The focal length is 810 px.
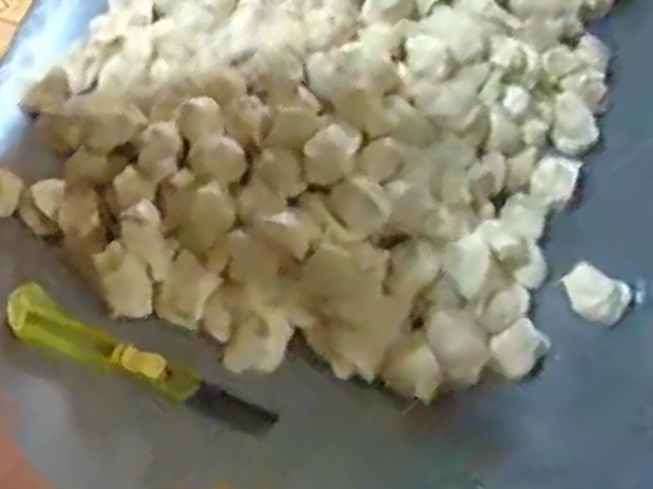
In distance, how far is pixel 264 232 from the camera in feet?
1.704

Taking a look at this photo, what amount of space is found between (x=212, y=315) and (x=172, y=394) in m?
0.057

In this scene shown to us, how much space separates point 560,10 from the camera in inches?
28.13

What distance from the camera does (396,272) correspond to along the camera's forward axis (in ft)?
1.781

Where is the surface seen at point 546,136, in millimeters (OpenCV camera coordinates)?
(166, -83, 672)

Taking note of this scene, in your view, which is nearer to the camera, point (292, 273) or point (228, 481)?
point (228, 481)

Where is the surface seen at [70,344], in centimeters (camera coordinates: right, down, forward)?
(-16.5, 6.4, 50.5)

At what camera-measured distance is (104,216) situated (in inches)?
20.85

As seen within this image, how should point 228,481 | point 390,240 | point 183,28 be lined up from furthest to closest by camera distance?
1. point 183,28
2. point 390,240
3. point 228,481

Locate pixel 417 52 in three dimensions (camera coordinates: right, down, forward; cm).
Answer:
(6.2, -13.6, 60.0)

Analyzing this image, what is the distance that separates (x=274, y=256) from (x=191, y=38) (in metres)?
0.186

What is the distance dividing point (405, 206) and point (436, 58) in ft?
0.413

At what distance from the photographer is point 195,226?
52.4 cm

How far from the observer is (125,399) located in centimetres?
49.5

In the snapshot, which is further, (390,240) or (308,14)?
(308,14)

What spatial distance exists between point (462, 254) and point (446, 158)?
0.081m

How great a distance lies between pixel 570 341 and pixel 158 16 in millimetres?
389

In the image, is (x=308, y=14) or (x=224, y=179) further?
(x=308, y=14)

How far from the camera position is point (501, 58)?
627 mm

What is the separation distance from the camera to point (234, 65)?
57.6 cm

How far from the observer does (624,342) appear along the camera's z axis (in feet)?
1.914

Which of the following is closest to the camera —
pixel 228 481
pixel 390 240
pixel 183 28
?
pixel 228 481

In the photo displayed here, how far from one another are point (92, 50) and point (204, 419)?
302 mm
